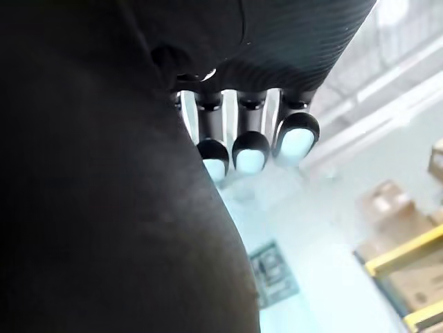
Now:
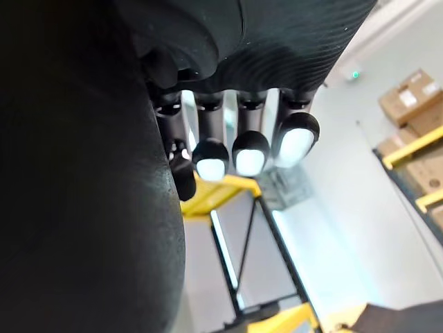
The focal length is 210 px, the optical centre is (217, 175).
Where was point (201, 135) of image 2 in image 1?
on the gripper
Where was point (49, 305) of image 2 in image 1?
on the gripper
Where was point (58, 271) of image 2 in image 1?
on the gripper
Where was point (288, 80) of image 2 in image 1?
on the gripper
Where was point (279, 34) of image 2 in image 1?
on the gripper
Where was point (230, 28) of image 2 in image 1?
on the gripper
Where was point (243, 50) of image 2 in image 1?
on the gripper
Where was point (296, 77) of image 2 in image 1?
on the gripper
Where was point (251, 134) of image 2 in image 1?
on the gripper
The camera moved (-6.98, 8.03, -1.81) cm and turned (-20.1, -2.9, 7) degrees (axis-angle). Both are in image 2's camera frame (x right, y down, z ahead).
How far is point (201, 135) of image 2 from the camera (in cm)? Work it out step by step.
Same point in image 1: it moves with the camera, so can't triangulate
Depth ≈ 12.3 cm
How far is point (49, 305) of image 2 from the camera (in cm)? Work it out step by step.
Same point in image 1: it moves with the camera, so can't triangulate
Depth ≈ 3.5 cm
